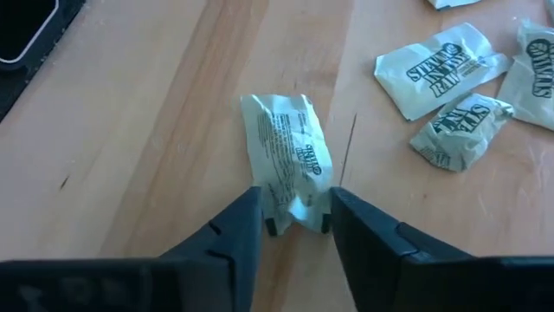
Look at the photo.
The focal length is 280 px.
Distance from the fingertips to the packet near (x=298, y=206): 0.8 centimetres.
